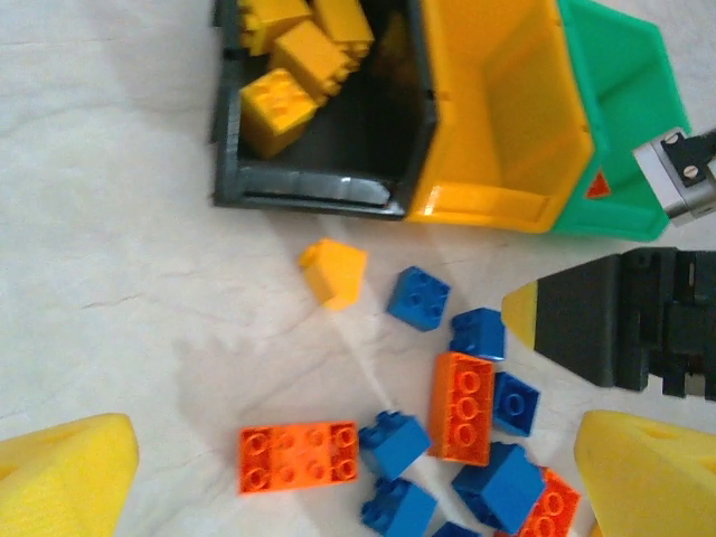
Q: Is pixel (672, 244) out past 300 mm from the camera? True or false?
A: true
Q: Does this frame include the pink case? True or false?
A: false
Q: Pixel (614, 128) and the orange flat brick @ (298, 457): which one is nearer to the camera? Answer in a sentence.
A: Out of pixel (614, 128) and the orange flat brick @ (298, 457), closest to the camera is the orange flat brick @ (298, 457).
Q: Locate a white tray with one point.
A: I don't see any white tray in this image.
